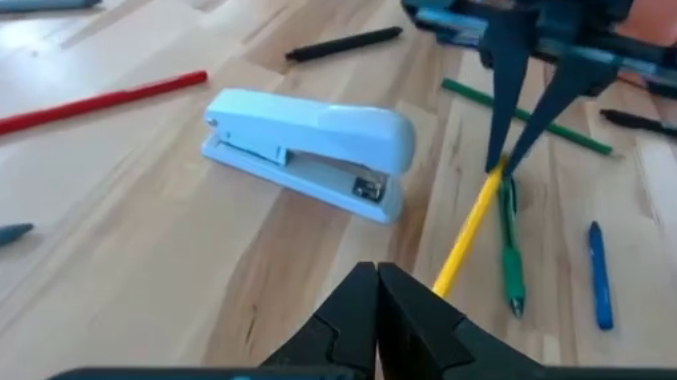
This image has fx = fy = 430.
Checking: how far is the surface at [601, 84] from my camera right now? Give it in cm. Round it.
About 25 centimetres

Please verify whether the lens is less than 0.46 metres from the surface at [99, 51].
Yes

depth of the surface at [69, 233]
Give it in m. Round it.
About 0.20 metres

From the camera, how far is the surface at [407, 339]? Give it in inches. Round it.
About 3 inches

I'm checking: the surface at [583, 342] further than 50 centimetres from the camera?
No

